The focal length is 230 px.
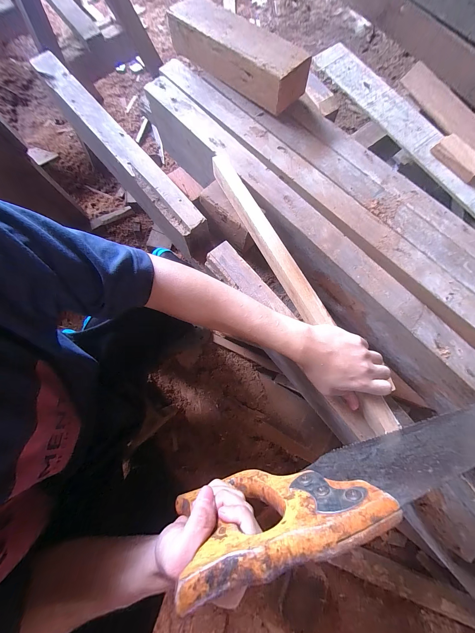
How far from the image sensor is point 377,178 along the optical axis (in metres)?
0.434

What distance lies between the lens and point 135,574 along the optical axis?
0.214 metres

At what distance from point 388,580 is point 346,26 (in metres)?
2.314

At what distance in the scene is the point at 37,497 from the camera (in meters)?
0.311

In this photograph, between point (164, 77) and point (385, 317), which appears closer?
point (385, 317)

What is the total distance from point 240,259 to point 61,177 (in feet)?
3.547

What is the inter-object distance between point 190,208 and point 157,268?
193 mm

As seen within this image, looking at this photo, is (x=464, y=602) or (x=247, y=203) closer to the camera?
(x=247, y=203)

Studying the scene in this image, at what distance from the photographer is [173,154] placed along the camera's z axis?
0.586 m

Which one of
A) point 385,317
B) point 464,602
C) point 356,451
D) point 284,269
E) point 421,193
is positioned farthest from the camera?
point 464,602

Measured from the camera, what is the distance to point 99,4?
1237mm

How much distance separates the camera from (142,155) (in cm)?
44.1

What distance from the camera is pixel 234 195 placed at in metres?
0.388

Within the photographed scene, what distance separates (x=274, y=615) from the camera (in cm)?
60.2

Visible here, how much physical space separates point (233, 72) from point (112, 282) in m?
0.488

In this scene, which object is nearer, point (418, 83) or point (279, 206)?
point (279, 206)

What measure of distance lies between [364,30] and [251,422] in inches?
75.65

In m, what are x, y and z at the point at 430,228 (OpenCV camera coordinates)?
(0.339, -0.154, 0.409)

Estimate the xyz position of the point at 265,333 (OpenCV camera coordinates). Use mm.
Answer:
(35, 21, 291)

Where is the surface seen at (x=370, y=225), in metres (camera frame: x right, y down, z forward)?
(0.233, -0.159, 0.406)

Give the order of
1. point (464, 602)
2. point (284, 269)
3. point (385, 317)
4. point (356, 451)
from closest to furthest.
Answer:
point (356, 451) < point (284, 269) < point (385, 317) < point (464, 602)

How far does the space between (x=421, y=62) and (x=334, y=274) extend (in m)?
0.825

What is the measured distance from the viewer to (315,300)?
1.108 ft
